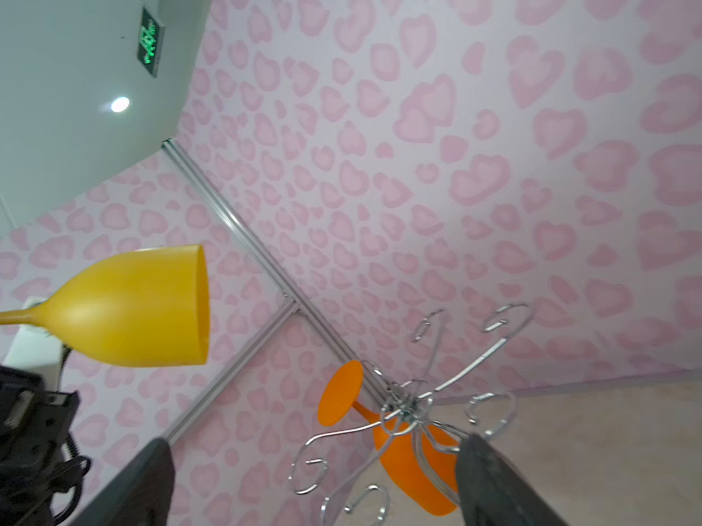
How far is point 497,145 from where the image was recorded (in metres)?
0.549

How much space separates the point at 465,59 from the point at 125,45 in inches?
90.43

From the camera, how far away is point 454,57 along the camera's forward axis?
20.31 inches

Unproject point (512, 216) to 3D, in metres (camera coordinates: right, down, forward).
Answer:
(0.247, -0.070, 0.595)

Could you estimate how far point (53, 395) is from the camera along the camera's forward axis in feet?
0.975

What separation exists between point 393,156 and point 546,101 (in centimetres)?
23.8

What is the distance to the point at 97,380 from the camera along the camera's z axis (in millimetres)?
721

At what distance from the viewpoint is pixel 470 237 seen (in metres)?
0.655

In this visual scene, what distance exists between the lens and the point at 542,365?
717 millimetres

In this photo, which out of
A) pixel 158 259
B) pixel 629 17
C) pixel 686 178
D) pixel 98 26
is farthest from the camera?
pixel 98 26

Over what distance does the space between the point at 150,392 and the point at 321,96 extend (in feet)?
2.283

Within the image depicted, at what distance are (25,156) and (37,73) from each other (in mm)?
593

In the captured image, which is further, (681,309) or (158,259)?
(681,309)

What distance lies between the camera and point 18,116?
5.776 feet

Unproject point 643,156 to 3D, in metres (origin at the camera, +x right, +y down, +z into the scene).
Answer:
(0.344, -0.120, 0.471)

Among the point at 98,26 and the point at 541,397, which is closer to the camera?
the point at 541,397

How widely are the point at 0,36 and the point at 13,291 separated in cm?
151.3

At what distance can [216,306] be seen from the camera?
0.912m

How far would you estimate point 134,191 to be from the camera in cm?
88.6

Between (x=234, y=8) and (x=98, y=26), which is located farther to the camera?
(x=98, y=26)

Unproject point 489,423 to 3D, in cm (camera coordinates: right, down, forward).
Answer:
(26.0, 28.9, 74.0)

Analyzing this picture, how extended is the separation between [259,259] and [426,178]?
55.0cm

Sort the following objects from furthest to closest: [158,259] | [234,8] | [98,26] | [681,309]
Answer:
[98,26] → [234,8] → [681,309] → [158,259]
